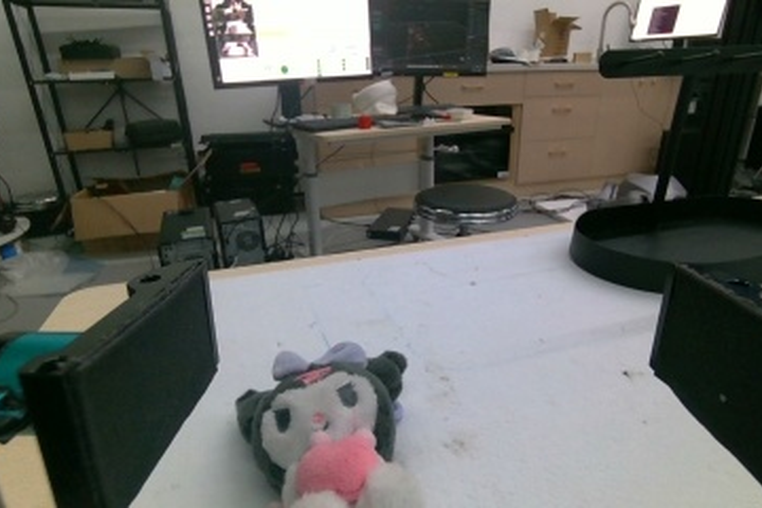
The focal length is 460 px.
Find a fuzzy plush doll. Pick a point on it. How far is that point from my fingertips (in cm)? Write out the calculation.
Where the fingertips would meet: pixel (426, 284), depth ≈ 11.4 cm
Fuzzy plush doll: pixel (316, 424), depth ≈ 18.4 cm
Forward = object depth - fingertip depth = 18.4 - 11.4 = 7.0 cm
Right of the fingertips ≈ -3.8 cm
Down from the fingertips ≈ 6.1 cm
Straight-line distance = sqrt(forward^2 + right^2 + down^2) = sqrt(7.0^2 + (-3.8)^2 + 6.1^2) = 10.0 cm
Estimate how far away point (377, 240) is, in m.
2.41
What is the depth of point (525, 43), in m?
3.16
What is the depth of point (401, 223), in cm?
241.9
